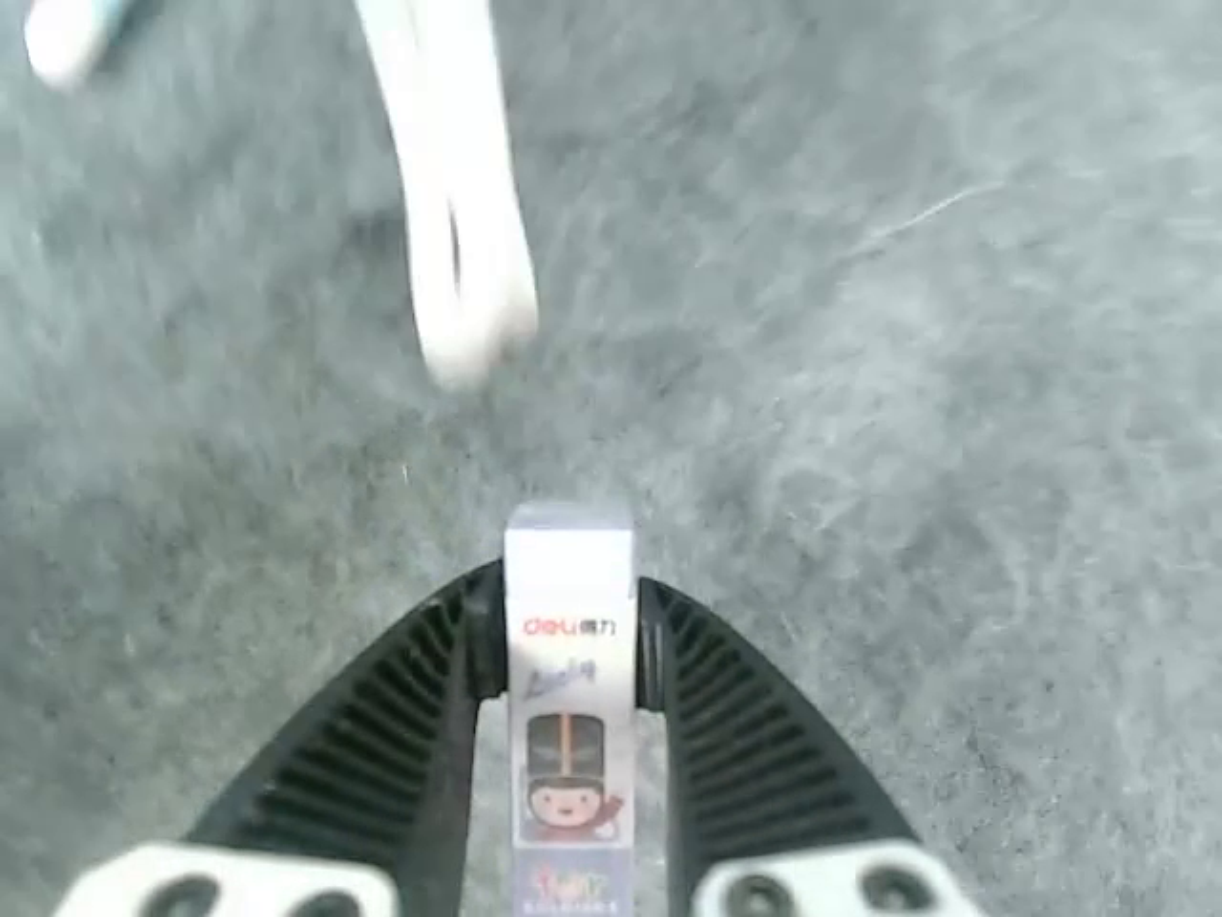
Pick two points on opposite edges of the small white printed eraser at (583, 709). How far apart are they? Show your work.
Real span ≈ 1.8 cm
Opposite edges: (508, 709), (634, 709)
Span in the image = 634 − 508 = 126 px
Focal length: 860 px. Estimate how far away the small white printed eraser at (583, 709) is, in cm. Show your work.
Distance = focal length × real span / span in the image = 860 × 1.8 / 126 = 12.3 cm
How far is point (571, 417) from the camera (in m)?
0.21
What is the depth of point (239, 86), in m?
0.19
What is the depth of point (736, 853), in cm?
8.2
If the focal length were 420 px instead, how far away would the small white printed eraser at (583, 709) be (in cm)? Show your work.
Distance = focal length × real span / span in the image = 420 × 1.8 / 126 = 6.0 cm
